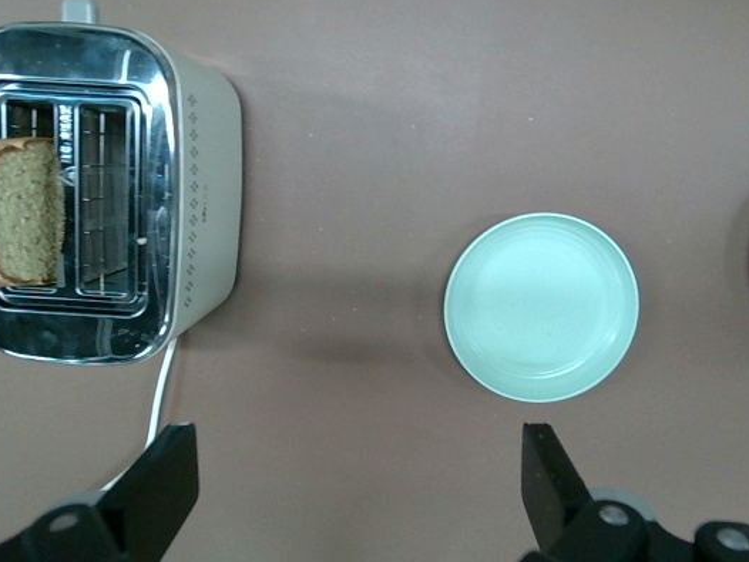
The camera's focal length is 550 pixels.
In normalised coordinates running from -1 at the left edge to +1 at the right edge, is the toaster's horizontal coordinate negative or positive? negative
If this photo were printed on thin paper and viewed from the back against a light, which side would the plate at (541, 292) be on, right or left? left
